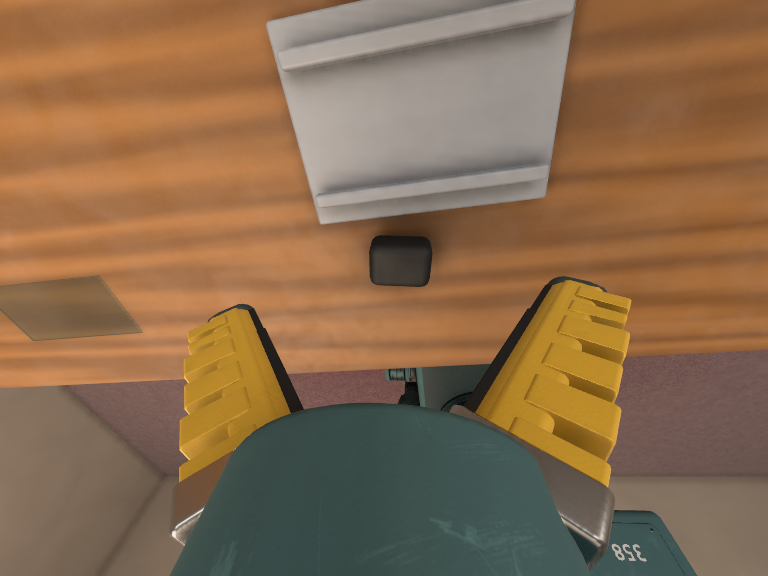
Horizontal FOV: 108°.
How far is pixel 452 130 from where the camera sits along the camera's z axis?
14.8 centimetres

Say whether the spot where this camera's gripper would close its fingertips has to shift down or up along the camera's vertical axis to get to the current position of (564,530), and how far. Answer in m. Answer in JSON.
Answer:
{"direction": "down", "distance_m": 0.021}

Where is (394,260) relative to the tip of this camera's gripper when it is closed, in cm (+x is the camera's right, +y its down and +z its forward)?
(0.2, -3.1, 5.4)

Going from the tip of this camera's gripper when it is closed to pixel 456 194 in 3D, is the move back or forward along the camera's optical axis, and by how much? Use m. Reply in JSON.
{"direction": "forward", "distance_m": 0.048}

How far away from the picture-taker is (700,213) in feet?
0.552

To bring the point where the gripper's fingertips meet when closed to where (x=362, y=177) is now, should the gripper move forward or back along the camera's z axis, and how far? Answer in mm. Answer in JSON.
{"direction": "forward", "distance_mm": 46}

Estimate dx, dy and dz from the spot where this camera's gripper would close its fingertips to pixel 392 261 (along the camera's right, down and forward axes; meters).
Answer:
(0.001, -0.030, 0.054)

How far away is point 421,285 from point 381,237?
4.1cm

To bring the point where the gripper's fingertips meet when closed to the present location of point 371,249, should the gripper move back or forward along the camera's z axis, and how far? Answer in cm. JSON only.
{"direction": "forward", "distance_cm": 5.4}

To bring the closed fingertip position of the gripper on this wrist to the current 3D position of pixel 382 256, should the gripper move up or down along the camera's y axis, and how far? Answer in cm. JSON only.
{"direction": "up", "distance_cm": 3.3}

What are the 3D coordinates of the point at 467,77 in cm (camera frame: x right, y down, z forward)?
(4.1, -10.3, 13.6)

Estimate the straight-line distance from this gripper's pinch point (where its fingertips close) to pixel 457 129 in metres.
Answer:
0.109

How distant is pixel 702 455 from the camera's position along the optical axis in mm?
1566

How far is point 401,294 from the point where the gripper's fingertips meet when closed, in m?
0.096

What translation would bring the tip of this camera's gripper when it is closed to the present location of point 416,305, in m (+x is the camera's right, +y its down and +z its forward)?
(0.021, 0.000, 0.100)

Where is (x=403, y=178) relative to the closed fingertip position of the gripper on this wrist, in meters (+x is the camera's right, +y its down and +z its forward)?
(0.007, -0.078, 0.045)

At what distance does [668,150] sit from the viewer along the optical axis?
152 millimetres

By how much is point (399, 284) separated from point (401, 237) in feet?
0.100

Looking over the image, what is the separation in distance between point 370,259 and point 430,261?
0.123 feet

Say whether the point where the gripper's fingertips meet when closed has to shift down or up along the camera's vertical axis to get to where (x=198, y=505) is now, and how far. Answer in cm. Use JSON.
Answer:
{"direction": "down", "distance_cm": 2.5}
